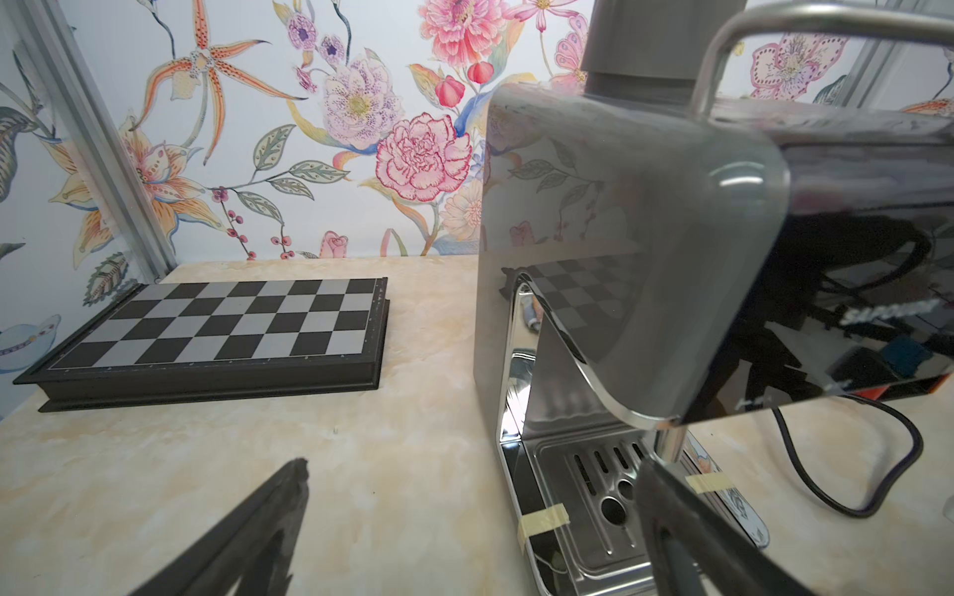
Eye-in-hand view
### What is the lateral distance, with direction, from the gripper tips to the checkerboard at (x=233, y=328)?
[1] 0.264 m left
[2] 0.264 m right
[1]

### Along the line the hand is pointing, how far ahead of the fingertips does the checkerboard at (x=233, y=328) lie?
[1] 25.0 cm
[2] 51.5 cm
[1]

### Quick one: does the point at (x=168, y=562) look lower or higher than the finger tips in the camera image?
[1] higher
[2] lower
[2]

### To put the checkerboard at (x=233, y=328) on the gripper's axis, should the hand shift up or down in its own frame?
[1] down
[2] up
[1]

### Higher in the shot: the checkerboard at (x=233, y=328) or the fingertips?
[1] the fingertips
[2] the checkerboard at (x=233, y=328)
[2]

